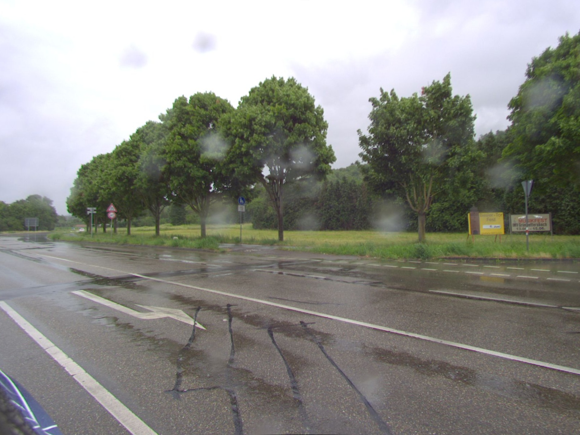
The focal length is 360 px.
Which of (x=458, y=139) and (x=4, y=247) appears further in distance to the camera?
(x=4, y=247)

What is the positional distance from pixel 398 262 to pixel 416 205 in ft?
20.3

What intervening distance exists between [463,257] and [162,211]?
107 feet

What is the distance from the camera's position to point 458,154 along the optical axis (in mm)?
19182

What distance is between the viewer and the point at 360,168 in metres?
21.4

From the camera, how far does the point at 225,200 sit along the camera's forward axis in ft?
99.7

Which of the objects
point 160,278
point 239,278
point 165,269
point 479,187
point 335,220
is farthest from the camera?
point 335,220

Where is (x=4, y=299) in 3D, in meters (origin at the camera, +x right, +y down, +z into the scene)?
(-5.69, 1.59, 7.52)

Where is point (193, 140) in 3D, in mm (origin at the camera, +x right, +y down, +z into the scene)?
(-7381, -5754, 28256)

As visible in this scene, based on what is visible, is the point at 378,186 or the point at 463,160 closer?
the point at 463,160

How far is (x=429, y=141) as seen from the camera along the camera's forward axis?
18743 mm

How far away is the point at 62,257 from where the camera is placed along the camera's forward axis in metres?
17.9

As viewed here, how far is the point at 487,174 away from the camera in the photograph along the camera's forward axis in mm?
42352

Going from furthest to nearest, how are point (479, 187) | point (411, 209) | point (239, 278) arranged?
point (479, 187) → point (239, 278) → point (411, 209)

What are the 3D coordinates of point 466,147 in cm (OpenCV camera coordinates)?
(959, -371, 1917)

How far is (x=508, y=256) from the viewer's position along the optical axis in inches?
540

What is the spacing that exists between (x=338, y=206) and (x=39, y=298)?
52756mm

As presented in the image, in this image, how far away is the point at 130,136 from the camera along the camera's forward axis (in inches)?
1522

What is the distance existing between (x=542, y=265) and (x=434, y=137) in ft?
28.3

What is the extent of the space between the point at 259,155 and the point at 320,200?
42.1 metres

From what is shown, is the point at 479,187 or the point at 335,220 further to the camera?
the point at 335,220

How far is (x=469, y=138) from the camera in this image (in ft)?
64.6

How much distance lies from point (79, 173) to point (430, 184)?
59.0 metres
